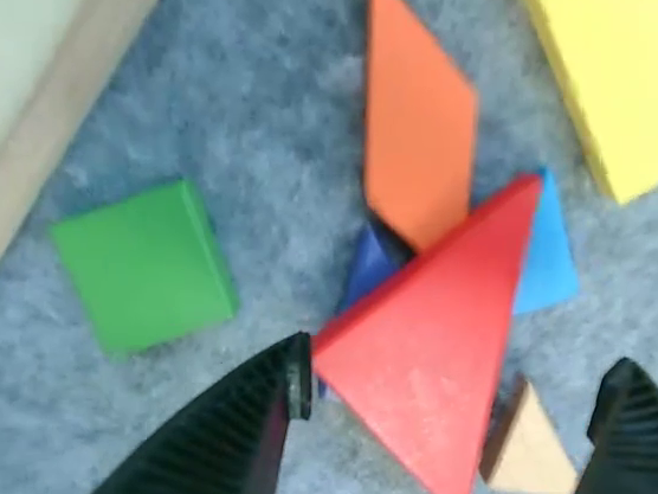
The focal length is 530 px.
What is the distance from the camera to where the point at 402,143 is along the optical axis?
0.402 ft

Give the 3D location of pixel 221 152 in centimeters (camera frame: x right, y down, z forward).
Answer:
(-2.6, -2.3, 13.1)

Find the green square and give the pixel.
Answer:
(143, 263)

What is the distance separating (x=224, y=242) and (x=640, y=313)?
0.115m

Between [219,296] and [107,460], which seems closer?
[219,296]

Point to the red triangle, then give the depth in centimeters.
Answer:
[437,345], 12.9 centimeters

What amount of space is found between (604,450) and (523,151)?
7.5 centimetres

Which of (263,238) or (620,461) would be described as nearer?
(620,461)

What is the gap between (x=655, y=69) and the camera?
11.9cm

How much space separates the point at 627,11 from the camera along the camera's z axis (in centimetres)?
11.5

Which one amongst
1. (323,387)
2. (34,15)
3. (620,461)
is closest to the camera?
(620,461)

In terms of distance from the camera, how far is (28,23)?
0.395ft

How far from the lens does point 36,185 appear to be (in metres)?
0.127

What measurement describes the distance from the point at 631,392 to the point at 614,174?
5.4 centimetres

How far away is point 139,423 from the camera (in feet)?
0.498

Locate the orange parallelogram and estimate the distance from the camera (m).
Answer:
[417,143], 0.122 m

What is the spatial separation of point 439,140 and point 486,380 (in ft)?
0.197

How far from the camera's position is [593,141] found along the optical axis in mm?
124

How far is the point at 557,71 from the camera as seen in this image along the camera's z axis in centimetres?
12.4

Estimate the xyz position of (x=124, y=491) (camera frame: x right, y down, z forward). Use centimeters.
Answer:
(-2.9, 3.5, 7.8)
